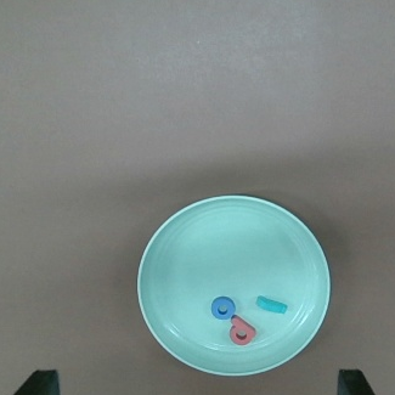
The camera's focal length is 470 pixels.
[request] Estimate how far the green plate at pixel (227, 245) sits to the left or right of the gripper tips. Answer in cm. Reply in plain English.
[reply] Estimate: 0.8 centimeters right.
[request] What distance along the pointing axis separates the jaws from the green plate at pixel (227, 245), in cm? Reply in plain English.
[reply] That'd be 33.2 centimeters.
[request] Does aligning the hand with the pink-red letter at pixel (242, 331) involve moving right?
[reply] yes
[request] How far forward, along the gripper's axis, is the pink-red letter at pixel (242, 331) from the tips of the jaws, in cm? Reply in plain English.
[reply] 33.9 centimeters along the approach axis.
